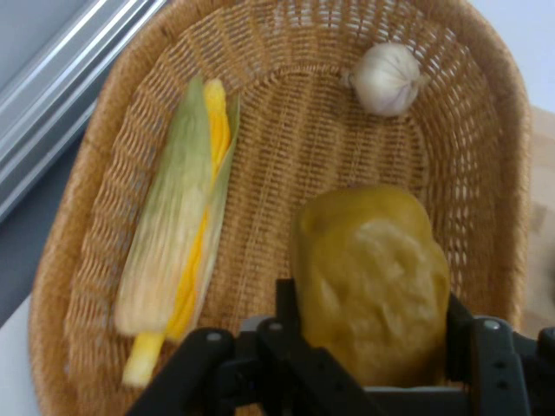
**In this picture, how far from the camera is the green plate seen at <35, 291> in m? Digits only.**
Can't see any green plate.

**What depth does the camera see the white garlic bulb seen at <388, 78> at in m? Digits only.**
0.340

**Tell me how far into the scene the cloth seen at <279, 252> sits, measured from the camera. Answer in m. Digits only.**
Can't see any cloth.

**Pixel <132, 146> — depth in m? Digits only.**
0.359

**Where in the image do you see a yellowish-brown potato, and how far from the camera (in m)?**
<372, 277>, 0.142 m

